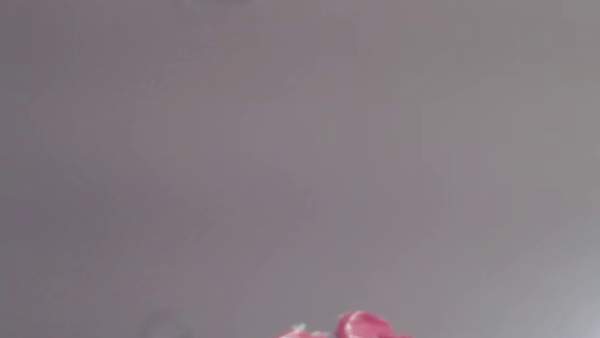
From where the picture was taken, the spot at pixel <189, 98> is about 0.875 metres away.
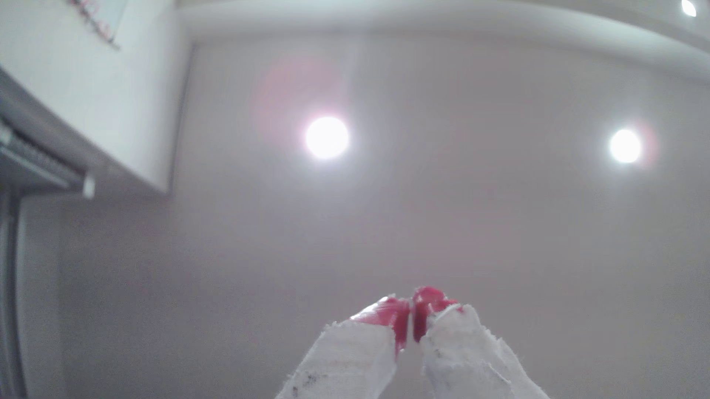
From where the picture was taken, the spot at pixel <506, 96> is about 0.979 metres away.
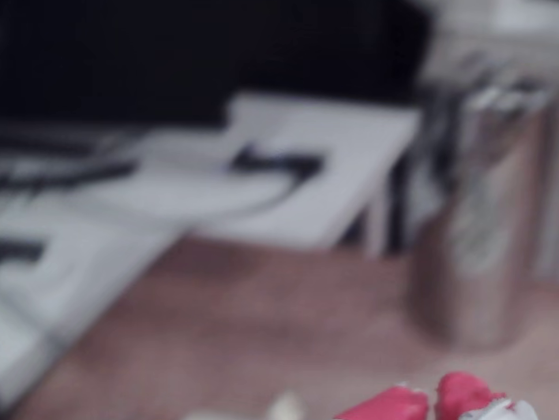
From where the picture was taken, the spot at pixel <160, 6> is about 0.614 metres away.
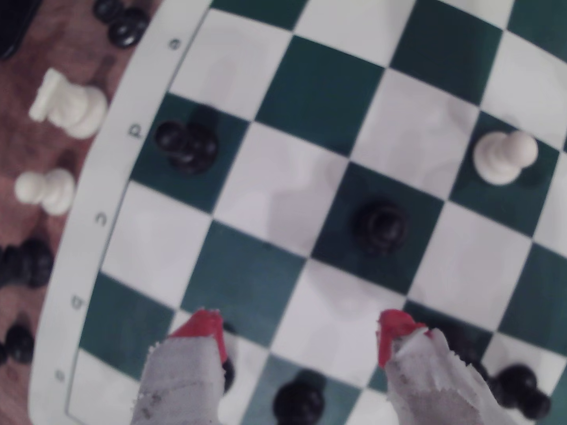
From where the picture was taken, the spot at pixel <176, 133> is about 0.145 metres away.
